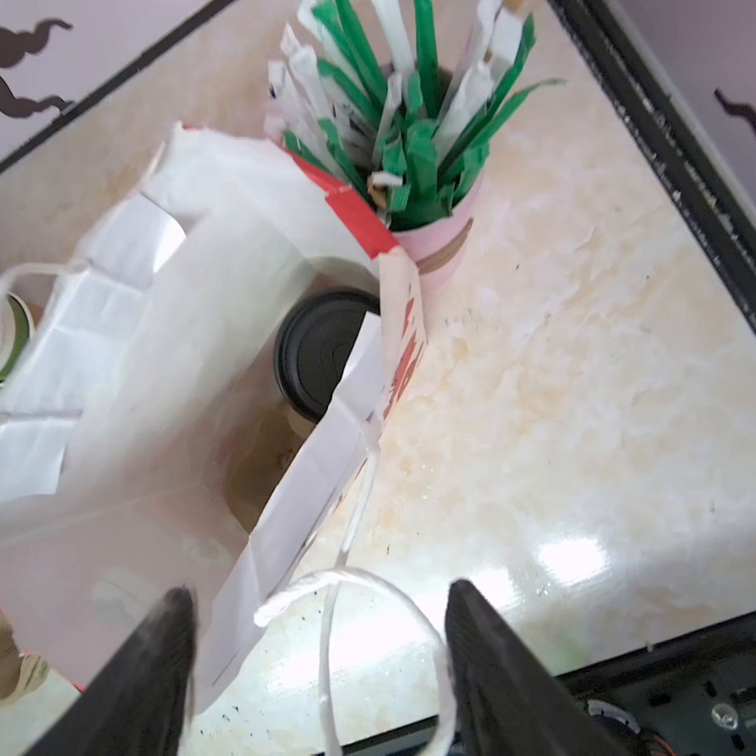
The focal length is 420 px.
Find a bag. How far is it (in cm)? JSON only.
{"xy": [131, 402], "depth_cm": 26.1}
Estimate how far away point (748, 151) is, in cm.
35.7
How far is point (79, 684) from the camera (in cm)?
18.0
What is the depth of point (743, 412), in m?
0.33
